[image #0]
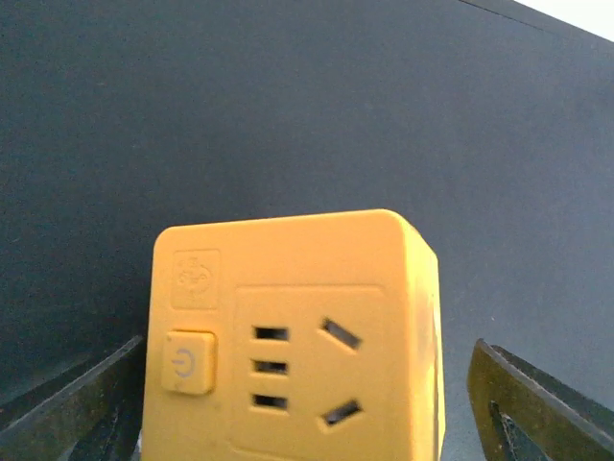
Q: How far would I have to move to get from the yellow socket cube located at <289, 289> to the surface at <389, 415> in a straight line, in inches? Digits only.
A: 1.1
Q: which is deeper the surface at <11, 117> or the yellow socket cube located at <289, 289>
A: surface at <11, 117>
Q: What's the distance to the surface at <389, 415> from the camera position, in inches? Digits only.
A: 2.4
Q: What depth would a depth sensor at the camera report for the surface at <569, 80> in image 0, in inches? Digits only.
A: 13.1
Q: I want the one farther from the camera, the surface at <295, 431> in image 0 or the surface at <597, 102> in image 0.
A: surface at <597, 102> in image 0
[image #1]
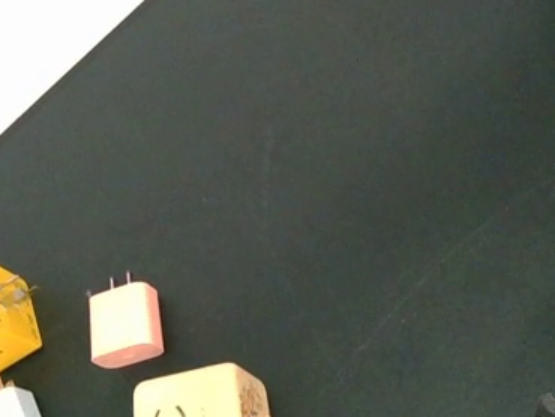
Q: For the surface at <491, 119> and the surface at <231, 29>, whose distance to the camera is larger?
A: surface at <231, 29>
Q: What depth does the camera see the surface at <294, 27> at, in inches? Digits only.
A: 18.4
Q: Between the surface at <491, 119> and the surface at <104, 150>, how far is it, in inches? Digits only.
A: 11.3
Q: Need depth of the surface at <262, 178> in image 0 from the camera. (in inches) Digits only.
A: 5.6
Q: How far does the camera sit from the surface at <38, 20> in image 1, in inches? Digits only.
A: 19.7
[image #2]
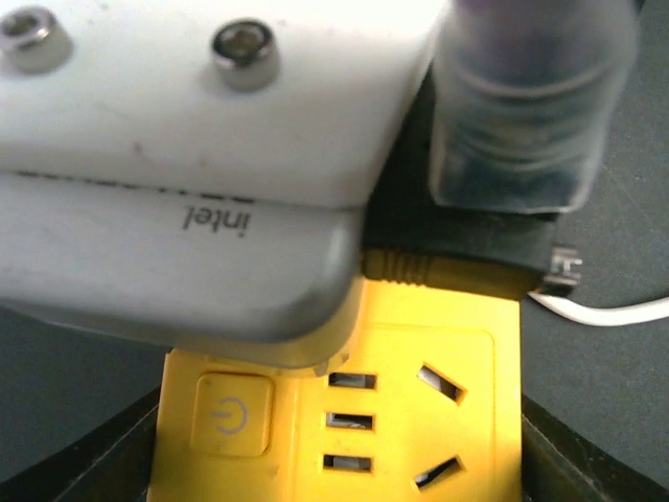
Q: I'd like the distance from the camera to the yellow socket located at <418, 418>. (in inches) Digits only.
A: 2.9
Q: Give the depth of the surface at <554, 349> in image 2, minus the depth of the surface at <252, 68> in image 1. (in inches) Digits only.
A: -11.5
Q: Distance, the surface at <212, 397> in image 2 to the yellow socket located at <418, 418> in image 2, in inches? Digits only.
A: 1.5
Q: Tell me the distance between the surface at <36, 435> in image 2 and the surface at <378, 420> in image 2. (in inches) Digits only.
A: 7.6
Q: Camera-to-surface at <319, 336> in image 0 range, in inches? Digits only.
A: 2.7
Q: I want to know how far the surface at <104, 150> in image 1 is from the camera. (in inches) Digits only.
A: 18.4
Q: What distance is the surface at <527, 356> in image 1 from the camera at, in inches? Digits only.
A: 12.1
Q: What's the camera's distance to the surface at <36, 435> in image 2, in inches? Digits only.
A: 7.4
